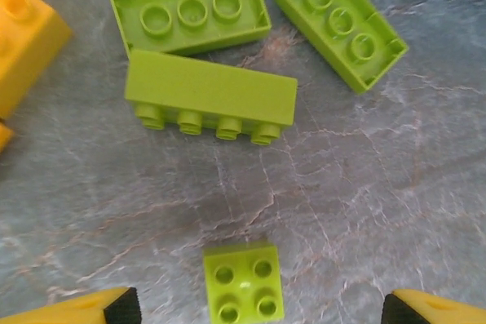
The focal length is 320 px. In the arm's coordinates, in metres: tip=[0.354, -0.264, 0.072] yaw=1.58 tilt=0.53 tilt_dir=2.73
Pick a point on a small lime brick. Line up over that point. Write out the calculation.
Small lime brick: pixel (243, 285)
Going straight down, the gripper lands at: (239, 271)
Offset right in the picture ≈ 0.002 m
Offset up in the picture ≈ -0.006 m
Picture right, in the arm's axes = (cos(yaw), sin(yaw)) = (cos(1.58), sin(1.58)) = (-0.009, 1.000)
Picture up, in the arm's axes = (-sin(yaw), cos(yaw)) = (-1.000, -0.009)
Move = offset right × picture right + offset up × picture up = 0.002 × (-0.009, 1.000) + (-0.006) × (-1.000, -0.009) = (0.006, 0.002) m
Goal = tip + move = (0.354, -0.264) + (0.006, 0.002) = (0.360, -0.262) m
Length of the move = √(0.006² + 0.002²) = 0.006 m
Lined up before the move (within 0.02 m)? 0.006 < 0.02, so yes
